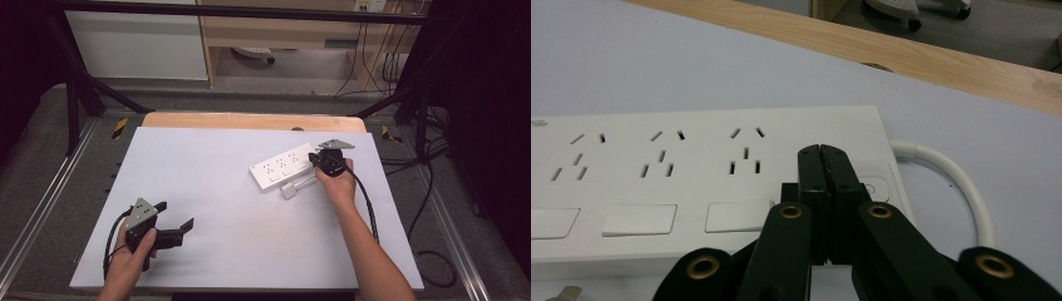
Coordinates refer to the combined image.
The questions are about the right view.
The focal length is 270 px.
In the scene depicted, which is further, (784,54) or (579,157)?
(784,54)

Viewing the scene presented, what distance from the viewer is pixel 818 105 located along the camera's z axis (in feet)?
0.658

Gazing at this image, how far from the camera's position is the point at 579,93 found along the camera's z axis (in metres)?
0.214

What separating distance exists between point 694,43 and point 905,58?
208 mm

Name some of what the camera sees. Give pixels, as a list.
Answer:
- round switch (872, 188)

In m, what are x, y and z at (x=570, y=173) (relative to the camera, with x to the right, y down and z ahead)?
(-0.113, 0.012, 0.135)

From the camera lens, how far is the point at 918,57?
27.7 centimetres

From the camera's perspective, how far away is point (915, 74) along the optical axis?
0.258 meters

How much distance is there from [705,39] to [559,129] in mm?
151

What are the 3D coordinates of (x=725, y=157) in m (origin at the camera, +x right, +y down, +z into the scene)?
(-0.036, 0.004, 0.140)

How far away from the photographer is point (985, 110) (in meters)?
0.196

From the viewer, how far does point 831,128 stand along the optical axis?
0.499 ft

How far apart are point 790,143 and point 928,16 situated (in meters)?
1.793

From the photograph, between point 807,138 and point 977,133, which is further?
point 977,133

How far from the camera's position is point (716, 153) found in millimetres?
142

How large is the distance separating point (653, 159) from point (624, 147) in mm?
21

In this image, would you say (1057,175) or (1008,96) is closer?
(1057,175)

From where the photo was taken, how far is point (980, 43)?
4.570 ft
